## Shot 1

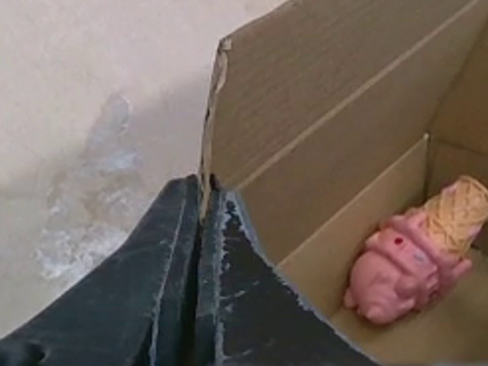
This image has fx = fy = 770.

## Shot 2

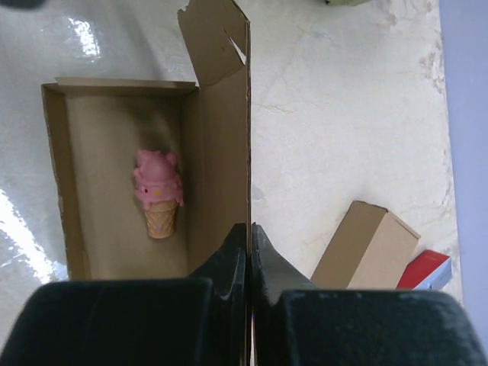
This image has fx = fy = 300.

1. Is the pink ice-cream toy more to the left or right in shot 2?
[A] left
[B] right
[A] left
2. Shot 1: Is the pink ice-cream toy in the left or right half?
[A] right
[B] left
[A] right
